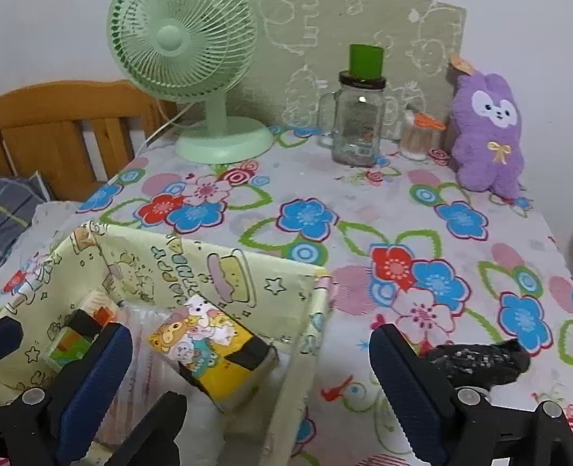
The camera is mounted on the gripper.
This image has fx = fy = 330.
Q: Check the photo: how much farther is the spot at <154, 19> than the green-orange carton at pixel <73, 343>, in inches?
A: approx. 5.6 inches
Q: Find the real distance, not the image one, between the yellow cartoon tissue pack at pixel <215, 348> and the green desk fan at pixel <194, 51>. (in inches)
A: approx. 14.1 inches
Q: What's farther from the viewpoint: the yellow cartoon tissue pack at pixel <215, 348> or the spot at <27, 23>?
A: the spot at <27, 23>
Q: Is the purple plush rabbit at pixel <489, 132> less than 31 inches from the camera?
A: yep
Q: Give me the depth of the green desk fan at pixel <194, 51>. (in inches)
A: approx. 14.4 inches
